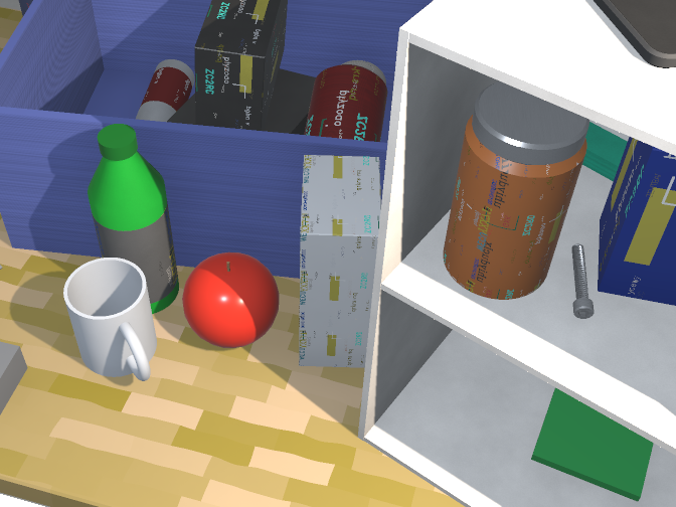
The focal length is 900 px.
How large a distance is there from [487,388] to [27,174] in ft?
1.458

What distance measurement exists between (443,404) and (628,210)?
10.99 inches

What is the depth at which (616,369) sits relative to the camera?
1.812ft

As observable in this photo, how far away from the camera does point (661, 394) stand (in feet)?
1.776

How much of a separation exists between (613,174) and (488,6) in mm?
241

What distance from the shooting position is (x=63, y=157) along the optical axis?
2.527ft

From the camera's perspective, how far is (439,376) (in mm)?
777

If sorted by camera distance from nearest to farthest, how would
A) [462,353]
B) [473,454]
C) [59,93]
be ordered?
[473,454] → [462,353] → [59,93]

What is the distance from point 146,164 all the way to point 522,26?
0.370m

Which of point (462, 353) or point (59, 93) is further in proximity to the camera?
point (59, 93)

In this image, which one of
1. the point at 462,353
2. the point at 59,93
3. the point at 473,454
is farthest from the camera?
the point at 59,93

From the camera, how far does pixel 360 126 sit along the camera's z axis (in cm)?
82.2

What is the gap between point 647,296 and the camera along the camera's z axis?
587 mm

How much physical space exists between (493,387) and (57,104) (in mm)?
525

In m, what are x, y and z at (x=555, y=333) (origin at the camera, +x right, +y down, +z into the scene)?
(0.137, 0.050, 0.570)

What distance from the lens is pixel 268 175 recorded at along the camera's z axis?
2.496 feet

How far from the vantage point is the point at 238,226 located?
2.660ft

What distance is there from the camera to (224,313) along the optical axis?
742 millimetres

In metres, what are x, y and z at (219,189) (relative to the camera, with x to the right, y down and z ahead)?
(-0.103, -0.056, 0.779)

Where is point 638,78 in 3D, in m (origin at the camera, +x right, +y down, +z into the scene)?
(0.142, -0.083, 0.430)

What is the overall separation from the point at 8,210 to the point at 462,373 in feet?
1.448

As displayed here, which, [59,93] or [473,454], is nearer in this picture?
[473,454]
